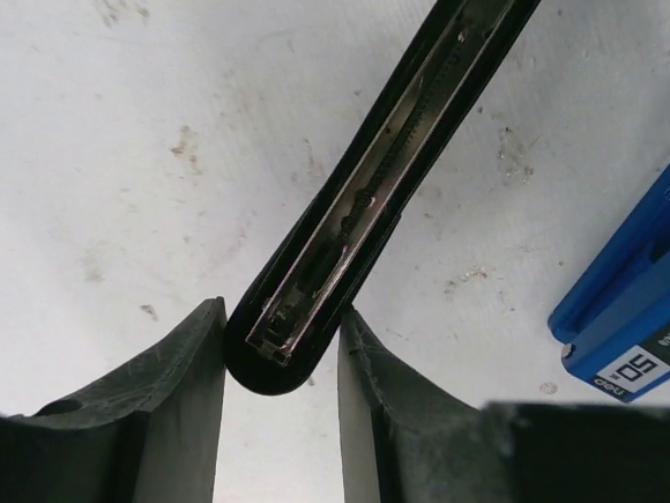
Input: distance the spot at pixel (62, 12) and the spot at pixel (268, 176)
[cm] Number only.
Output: 11.4
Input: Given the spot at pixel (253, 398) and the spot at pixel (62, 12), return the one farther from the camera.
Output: spot at pixel (253, 398)
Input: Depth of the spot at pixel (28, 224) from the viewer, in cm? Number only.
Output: 26.3
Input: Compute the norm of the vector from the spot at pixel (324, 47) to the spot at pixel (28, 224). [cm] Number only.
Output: 19.2
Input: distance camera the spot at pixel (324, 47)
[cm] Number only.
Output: 18.6
